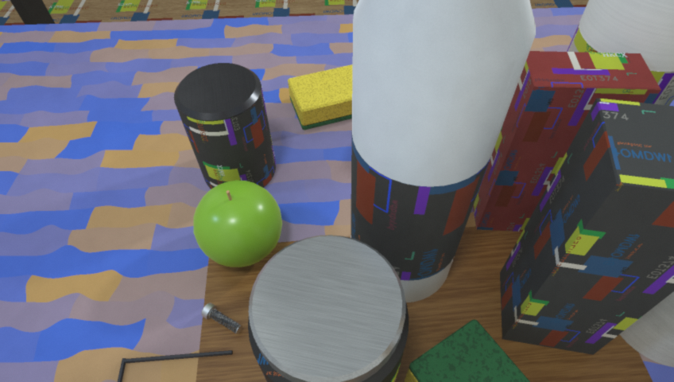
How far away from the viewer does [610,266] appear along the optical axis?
10.07 inches

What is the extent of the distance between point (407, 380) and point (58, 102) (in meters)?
0.50

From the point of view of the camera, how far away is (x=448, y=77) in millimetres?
198

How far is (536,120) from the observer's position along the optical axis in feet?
1.03

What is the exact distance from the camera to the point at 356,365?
207 mm

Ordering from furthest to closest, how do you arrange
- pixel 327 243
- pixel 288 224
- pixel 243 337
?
pixel 288 224 > pixel 243 337 > pixel 327 243

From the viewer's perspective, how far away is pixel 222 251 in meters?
0.36

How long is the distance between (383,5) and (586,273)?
7.52 inches

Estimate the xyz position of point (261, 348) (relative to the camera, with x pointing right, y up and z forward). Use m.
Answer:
(-0.036, -0.074, 0.214)

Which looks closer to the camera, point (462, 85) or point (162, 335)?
point (462, 85)

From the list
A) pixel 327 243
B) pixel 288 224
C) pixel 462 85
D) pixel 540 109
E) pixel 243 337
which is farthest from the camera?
pixel 288 224

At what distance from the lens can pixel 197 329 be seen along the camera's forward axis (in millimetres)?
369

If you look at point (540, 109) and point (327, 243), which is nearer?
point (327, 243)

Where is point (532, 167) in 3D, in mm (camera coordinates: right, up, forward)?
(151, 18, 351)

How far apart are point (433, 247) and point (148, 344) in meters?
0.24

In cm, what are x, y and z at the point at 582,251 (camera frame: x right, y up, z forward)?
(13.5, -3.3, 25.0)

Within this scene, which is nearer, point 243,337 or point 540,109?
point 540,109

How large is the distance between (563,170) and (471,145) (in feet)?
0.26

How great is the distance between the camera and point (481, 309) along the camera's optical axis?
37.5 cm

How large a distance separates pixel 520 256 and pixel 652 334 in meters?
0.11

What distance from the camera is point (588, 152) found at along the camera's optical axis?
0.794ft

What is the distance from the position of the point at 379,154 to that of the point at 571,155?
0.372ft

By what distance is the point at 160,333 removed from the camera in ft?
1.21
